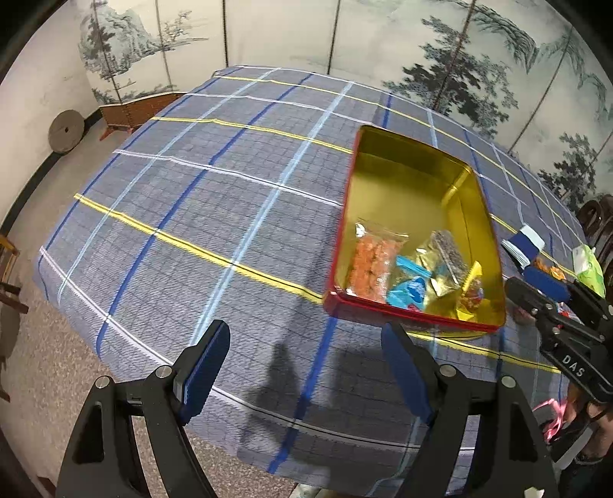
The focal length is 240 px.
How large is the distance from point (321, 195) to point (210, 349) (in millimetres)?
214

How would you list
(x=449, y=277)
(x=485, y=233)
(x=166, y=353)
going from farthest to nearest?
(x=485, y=233), (x=449, y=277), (x=166, y=353)

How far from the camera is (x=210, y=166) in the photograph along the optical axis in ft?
0.893

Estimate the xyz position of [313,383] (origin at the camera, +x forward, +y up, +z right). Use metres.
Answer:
(0.171, -0.099, 0.006)

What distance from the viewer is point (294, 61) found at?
78.8 cm

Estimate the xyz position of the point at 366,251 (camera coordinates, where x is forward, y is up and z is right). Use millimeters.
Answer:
(210, 8, 55)

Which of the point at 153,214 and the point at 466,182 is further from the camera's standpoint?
the point at 466,182

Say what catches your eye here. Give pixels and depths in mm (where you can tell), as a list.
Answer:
- blue packet (408, 290): 186 mm
- dark speckled packet (448, 251): 198 mm
- plaid tablecloth (191, 199): 245 mm
- green packet (590, 268)
- orange snack bag (369, 264): 205 mm

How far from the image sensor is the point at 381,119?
1.221 ft

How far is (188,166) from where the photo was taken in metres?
0.271

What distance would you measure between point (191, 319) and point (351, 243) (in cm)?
16.8

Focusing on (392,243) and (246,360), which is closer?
(246,360)

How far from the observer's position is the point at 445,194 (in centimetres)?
29.0

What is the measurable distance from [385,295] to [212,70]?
4.373 ft

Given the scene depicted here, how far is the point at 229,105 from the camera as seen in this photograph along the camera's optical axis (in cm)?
35.7

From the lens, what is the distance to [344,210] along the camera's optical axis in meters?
0.189

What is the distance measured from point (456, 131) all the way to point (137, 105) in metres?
1.857

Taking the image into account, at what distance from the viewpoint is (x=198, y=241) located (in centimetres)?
22.1
